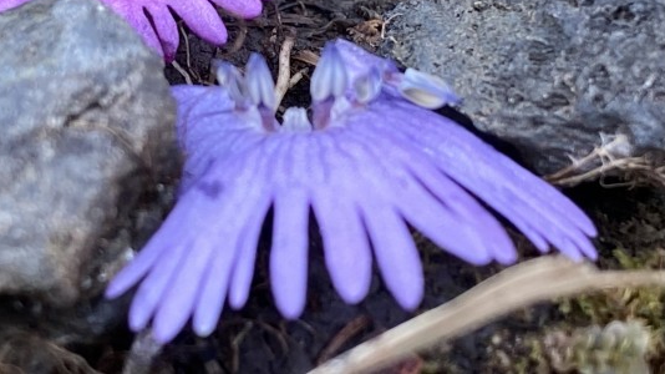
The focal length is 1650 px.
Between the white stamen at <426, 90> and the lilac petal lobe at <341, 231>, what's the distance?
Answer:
1.1 centimeters.
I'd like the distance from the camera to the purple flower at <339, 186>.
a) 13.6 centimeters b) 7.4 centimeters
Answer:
b)
